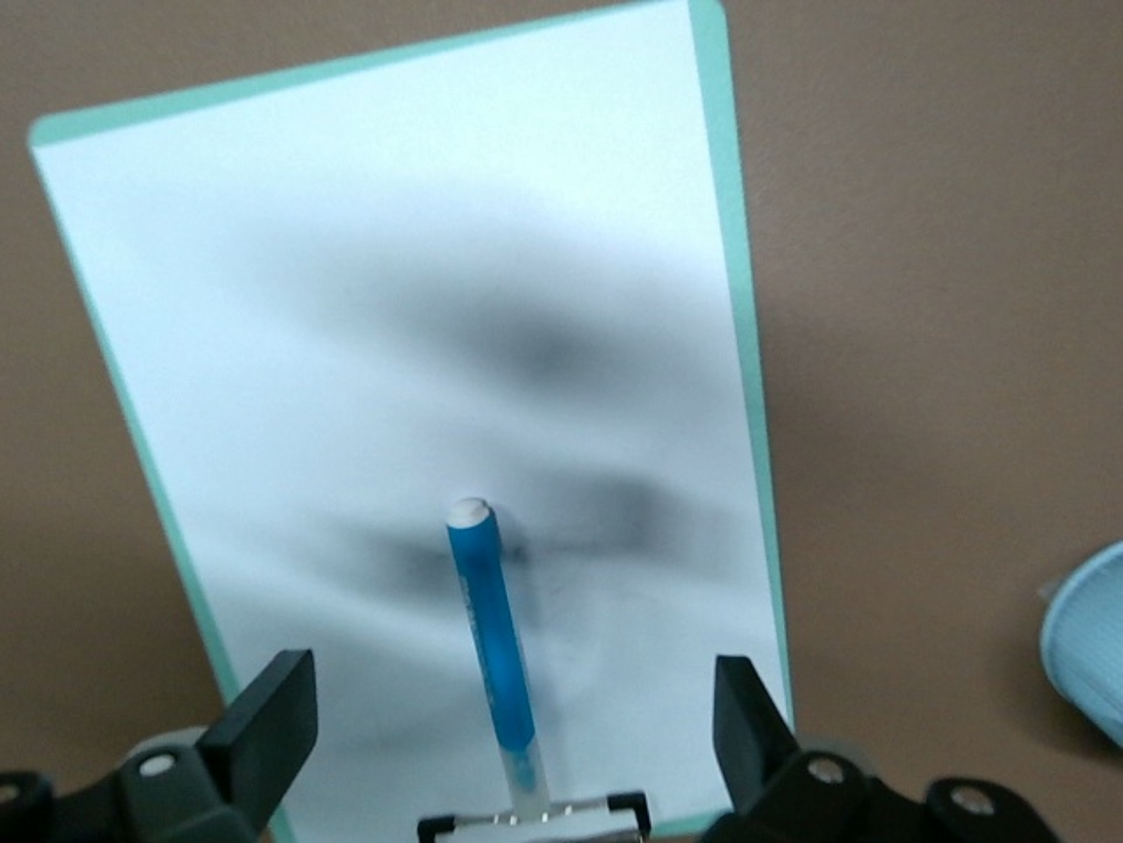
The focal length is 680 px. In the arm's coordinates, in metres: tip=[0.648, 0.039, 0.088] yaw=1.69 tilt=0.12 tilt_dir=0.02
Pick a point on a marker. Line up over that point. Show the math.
Marker: at (474, 527)
Spot straight below the gripper: (536, 531)
Error right in the image ≈ -0.020 m
Error up in the image ≈ 0.006 m
Image right, in the arm's axes = (cos(yaw), sin(yaw)) = (cos(1.69), sin(1.69)) = (-0.119, 0.993)
Image up, in the arm's axes = (-sin(yaw), cos(yaw)) = (-0.993, -0.119)
Move = error right · image right + error up · image up = -0.020 · (-0.119, 0.993) + 0.006 · (-0.993, -0.119) = (-0.004, -0.021) m
New position = tip + move = (0.648, 0.039) + (-0.004, -0.021) = (0.644, 0.018) m
Distance to move = √((-0.004)² + (-0.021)²) = 0.021 m
Lined up before moving (within 0.02 m)? 0.021 ≥ 0.02, so no
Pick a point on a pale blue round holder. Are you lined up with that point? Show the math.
Pale blue round holder: at (1081, 631)
Spot straight below the gripper: (536, 531)
Error right in the image ≈ 0.193 m
Error up in the image ≈ -0.033 m
Image right, in the arm's axes = (cos(yaw), sin(yaw)) = (cos(1.69), sin(1.69)) = (-0.119, 0.993)
Image up, in the arm's axes = (-sin(yaw), cos(yaw)) = (-0.993, -0.119)
Move = error right · image right + error up · image up = 0.193 · (-0.119, 0.993) + (-0.033) · (-0.993, -0.119) = (0.010, 0.196) m
New position = tip + move = (0.648, 0.039) + (0.010, 0.196) = (0.658, 0.235) m
Distance to move = √(0.010² + 0.196²) = 0.196 m
Lined up (within 0.02 m)? 0.196 ≥ 0.02, so no
